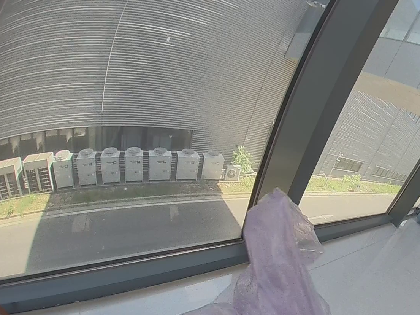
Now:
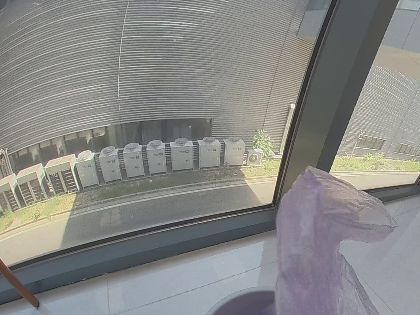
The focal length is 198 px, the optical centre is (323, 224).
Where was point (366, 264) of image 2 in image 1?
[330, 299]
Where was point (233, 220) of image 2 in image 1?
[200, 255]
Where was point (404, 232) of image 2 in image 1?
[370, 264]
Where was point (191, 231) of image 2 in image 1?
[159, 265]
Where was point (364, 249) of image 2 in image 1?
[329, 283]
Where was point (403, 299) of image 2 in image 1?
out of view
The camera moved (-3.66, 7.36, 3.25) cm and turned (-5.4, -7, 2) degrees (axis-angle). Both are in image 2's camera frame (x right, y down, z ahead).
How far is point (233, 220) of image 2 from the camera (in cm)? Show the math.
Same point in image 1: (200, 255)
Lens distortion: too large to triangulate
Estimated depth ≈ 66.1 cm
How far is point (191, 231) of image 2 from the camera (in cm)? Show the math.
Same point in image 1: (159, 265)
Lens distortion: too large to triangulate
Estimated depth ≈ 56.0 cm
